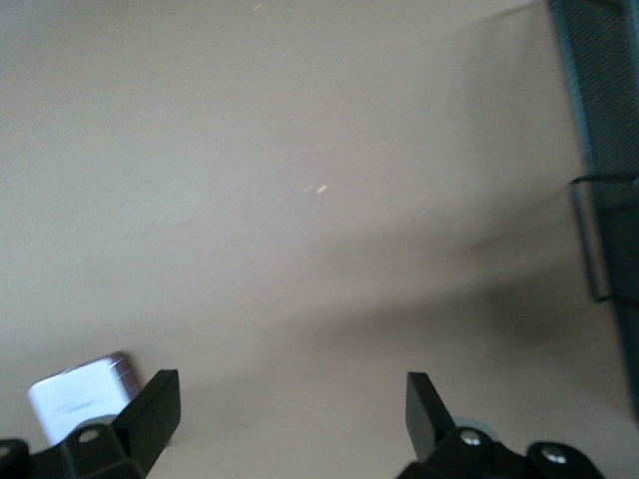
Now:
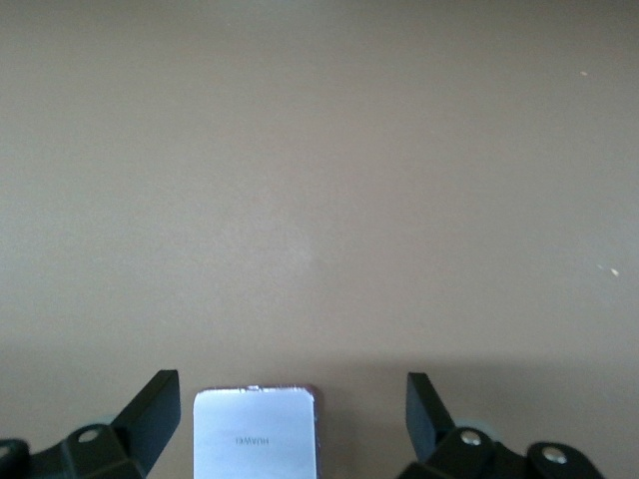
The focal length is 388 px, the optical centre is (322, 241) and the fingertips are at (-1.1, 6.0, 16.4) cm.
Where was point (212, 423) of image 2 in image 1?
[49, 404]
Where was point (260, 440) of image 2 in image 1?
[84, 405]
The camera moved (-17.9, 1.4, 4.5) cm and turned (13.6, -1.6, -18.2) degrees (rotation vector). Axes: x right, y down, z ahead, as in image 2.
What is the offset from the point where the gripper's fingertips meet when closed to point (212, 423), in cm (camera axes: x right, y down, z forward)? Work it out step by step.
In image 1: (49, 404)
Lens distortion: small
Without the rotation = (49, 404) rotated by (-13.6, 1.6, 18.2) degrees = (-19, 413)
Disparity in x = -19 − 212 = -231 px
Pixels from centre = -19 − 322 = -341 px
Depth = (focal length × move right − pixels from centre × move ahead) ÷ disparity = (388 × (-17.9) − (-341) × 4.5) ÷ (-231) = (-6945.2 − (-1534.5)) ÷ (-231) = -5410.7 ÷ (-231) = 23.4 cm
Right of the camera ≈ -6.7 cm
Down from the camera ≈ 11.2 cm
Offset = (right, down, depth) − fingertips = (-6.7, 11.2, 23.4) − (-1.1, 6.0, 16.4) = (-5.6, 5.2, 7.0) cm
Between the fingers? no
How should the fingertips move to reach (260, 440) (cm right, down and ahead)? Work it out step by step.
In image 1: (84, 405)
Lens distortion: small
Without the rotation = (84, 405) rotated by (-13.6, 1.6, 18.2) degrees = (15, 426)
Disparity in x = 15 − 260 = -245 px
Pixels from centre = 15 − 322 = -307 px
Depth = (focal length × move right − pixels from centre × move ahead) ÷ disparity = (388 × (-17.9) − (-307) × 4.5) ÷ (-245) = (-6945.2 − (-1381.5)) ÷ (-245) = -5563.7 ÷ (-245) = 22.7 cm
Right of the camera ≈ -3.7 cm
Down from the camera ≈ 11.8 cm
Offset = (right, down, depth) − fingertips = (-3.7, 11.8, 22.7) − (-1.1, 6.0, 16.4) = (-2.6, 5.8, 6.3) cm
Between the fingers? no
